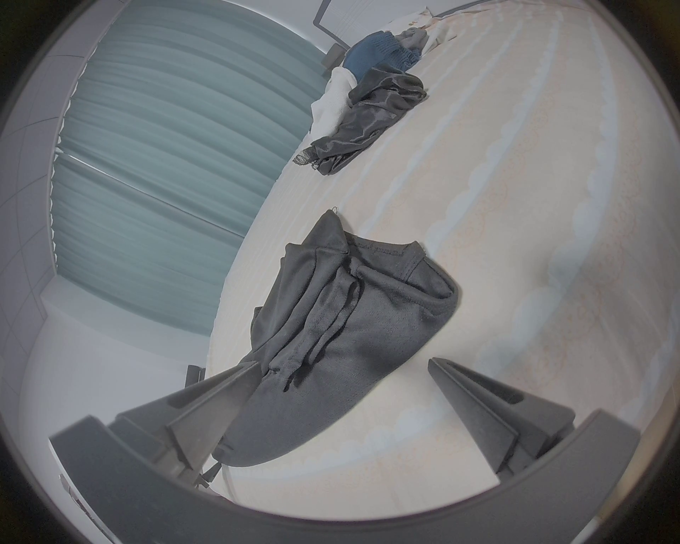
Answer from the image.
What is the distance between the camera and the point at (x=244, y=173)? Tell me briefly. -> The camera is 130.7 cm from the point at (x=244, y=173).
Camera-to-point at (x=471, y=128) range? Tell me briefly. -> Somewhere near 11.4 cm.
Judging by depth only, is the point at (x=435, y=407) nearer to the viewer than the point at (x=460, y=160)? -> yes
